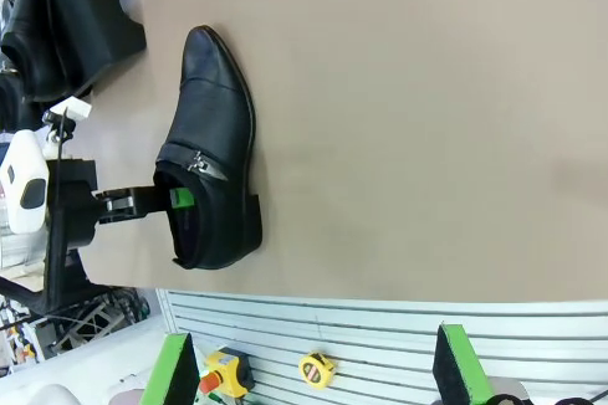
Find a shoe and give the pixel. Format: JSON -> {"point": [211, 152]}
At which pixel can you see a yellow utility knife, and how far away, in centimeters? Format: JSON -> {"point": null, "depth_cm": null}
